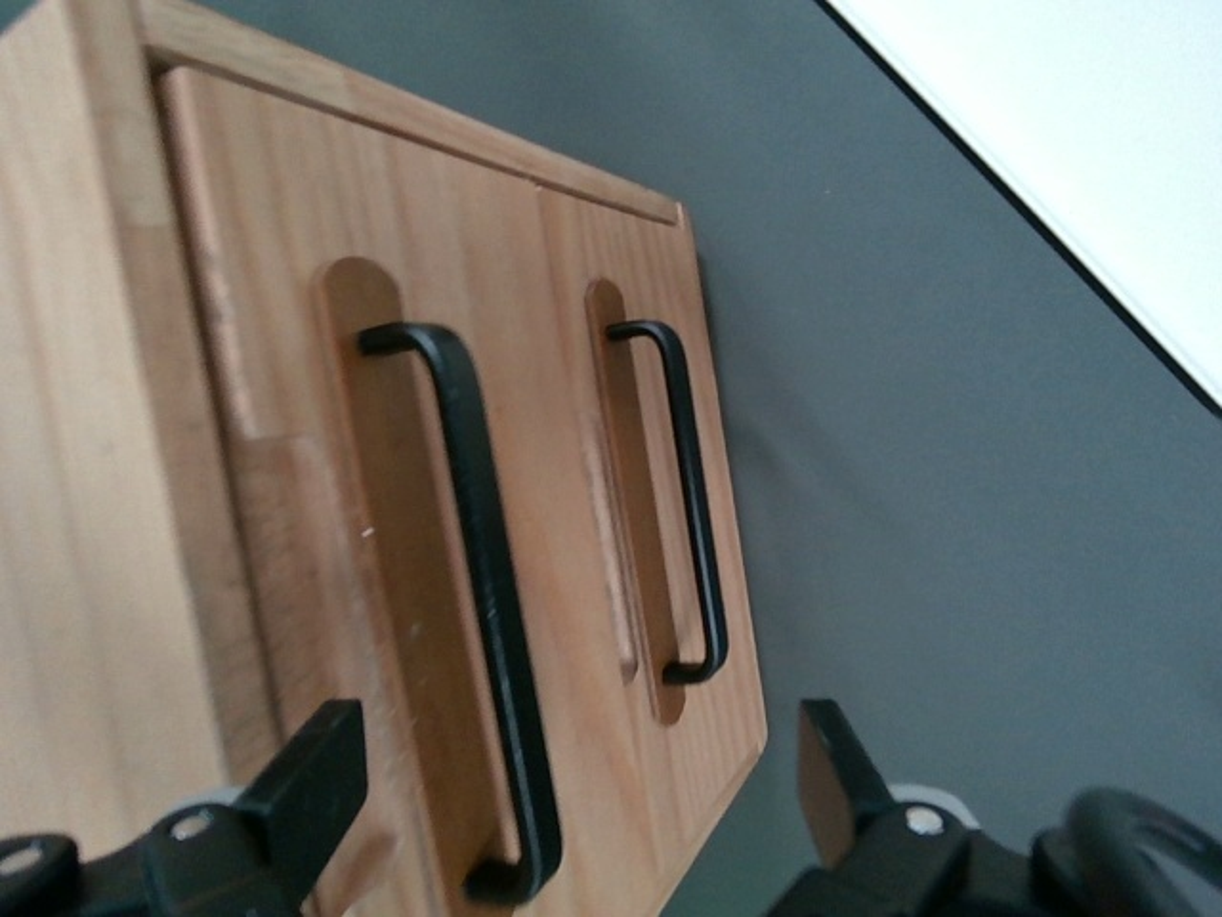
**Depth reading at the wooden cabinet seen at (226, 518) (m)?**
About 0.171 metres from the camera.

